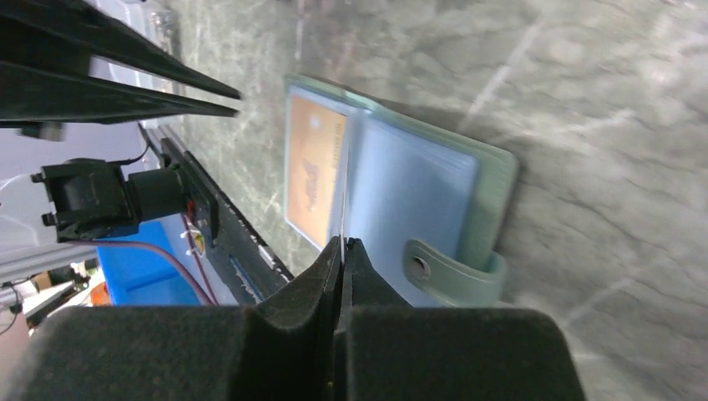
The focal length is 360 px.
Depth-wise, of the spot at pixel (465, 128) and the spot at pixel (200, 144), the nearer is the spot at pixel (465, 128).
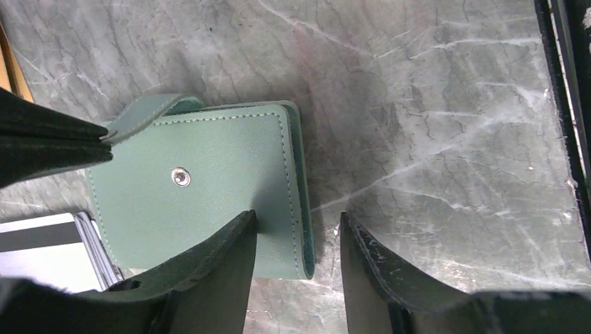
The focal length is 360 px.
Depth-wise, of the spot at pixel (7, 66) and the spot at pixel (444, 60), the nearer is the spot at pixel (444, 60).
